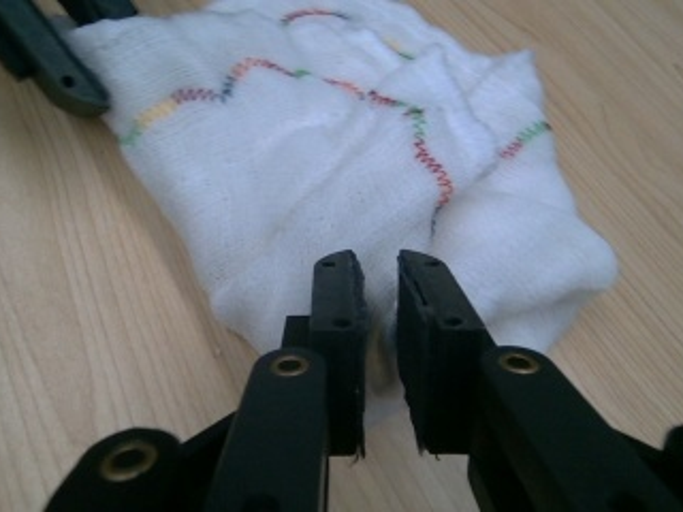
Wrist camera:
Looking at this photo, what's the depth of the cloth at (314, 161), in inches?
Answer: 4.7 inches.
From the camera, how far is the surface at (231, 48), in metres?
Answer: 0.145 metres.
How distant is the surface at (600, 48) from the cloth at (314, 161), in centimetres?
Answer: 19.2 centimetres.
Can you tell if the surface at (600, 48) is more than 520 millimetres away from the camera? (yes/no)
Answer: No.
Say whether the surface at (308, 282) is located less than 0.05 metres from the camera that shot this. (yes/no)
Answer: No.
